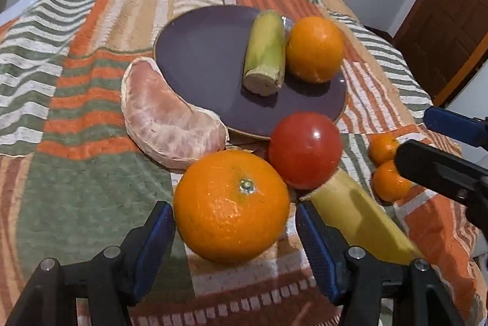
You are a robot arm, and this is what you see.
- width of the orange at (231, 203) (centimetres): 6.1
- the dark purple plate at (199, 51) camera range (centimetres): 21.9
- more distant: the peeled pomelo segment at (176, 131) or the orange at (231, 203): peeled pomelo segment
